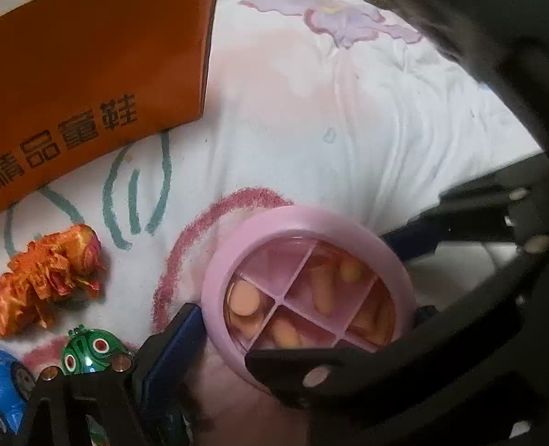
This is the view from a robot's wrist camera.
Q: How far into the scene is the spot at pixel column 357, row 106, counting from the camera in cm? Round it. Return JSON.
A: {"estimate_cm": 17}
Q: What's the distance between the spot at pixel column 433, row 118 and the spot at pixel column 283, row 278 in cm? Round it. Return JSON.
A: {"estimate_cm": 18}
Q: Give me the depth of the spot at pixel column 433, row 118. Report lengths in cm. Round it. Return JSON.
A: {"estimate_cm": 19}
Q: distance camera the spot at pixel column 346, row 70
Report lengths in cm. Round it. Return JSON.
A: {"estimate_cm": 20}
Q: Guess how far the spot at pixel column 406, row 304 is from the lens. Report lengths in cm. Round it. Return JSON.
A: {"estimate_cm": 10}
